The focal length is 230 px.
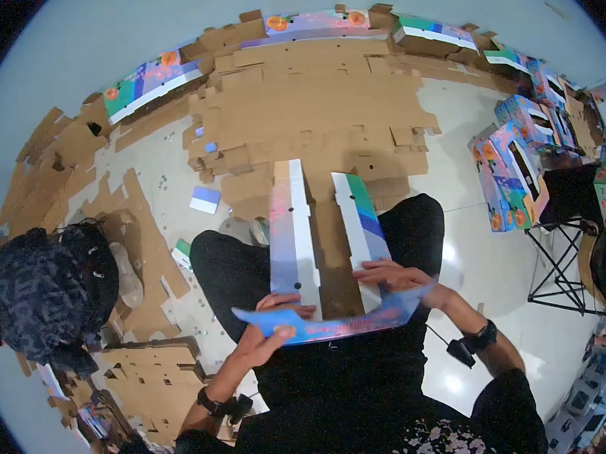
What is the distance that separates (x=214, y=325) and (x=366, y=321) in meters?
0.636

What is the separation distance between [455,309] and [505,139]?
30.59 inches

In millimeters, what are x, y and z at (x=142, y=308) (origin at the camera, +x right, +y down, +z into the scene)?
(-681, 331, 762)

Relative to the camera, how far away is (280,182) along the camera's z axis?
0.630 meters

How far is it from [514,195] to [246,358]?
1027 millimetres

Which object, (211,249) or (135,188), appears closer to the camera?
(211,249)

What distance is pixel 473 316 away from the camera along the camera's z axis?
309 millimetres

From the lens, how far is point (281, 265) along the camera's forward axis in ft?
1.562

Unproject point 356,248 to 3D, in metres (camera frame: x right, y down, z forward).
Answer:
(0.106, 0.042, 0.453)

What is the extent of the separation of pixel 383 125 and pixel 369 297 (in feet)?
1.953

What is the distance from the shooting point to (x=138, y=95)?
2.118 ft

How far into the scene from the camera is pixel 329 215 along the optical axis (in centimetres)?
66.6

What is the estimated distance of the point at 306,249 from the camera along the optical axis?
0.492 metres

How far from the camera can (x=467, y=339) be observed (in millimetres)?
311

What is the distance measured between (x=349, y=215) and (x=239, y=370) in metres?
0.382

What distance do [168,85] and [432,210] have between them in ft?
3.322

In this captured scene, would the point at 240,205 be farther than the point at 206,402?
Yes

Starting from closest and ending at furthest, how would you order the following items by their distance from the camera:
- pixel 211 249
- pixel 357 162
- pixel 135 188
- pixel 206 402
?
pixel 206 402, pixel 211 249, pixel 357 162, pixel 135 188

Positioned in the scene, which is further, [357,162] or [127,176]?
[127,176]

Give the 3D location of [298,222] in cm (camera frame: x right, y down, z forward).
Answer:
(-1.0, -1.1, 53.8)

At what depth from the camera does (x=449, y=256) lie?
809 millimetres

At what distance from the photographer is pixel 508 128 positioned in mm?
612

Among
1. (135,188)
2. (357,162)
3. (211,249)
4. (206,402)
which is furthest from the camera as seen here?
(135,188)
